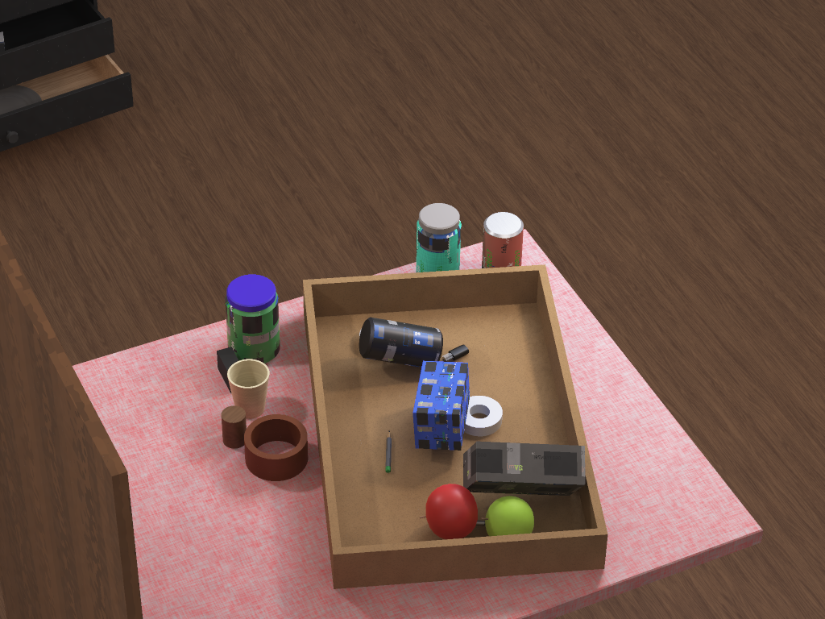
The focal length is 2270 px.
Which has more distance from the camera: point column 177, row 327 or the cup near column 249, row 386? point column 177, row 327
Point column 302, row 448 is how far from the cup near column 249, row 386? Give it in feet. 0.6 feet
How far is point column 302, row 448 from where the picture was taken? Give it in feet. 11.3 feet
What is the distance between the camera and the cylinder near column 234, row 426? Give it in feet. 11.5 feet
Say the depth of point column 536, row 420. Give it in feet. 11.7 feet
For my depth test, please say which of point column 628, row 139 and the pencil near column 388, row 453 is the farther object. point column 628, row 139
